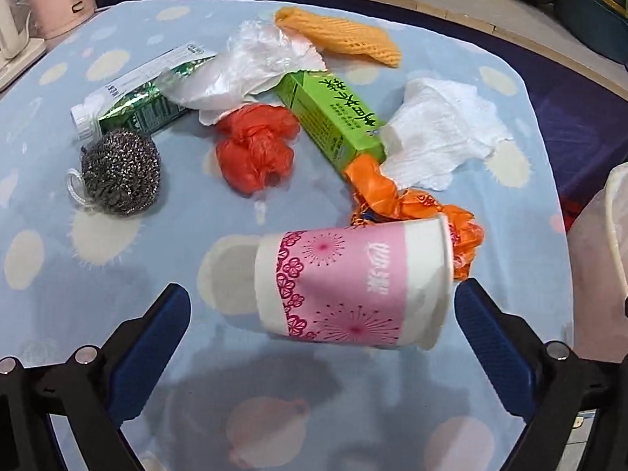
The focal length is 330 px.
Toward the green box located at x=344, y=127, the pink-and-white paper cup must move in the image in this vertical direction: up.
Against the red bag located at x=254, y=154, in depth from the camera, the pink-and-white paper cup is closer.
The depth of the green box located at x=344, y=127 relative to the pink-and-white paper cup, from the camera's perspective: farther.
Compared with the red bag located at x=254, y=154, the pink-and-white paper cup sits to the right in the photo.
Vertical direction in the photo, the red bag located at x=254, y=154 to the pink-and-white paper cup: down.
